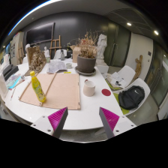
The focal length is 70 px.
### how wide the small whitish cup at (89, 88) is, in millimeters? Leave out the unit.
84

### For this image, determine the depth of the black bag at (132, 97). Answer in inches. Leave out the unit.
28.8

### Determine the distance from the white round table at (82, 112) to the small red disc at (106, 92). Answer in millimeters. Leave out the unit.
292

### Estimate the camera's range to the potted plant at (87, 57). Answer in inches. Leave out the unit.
27.6

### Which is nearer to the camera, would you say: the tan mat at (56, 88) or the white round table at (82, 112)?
white round table

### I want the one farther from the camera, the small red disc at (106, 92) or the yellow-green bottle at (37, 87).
small red disc

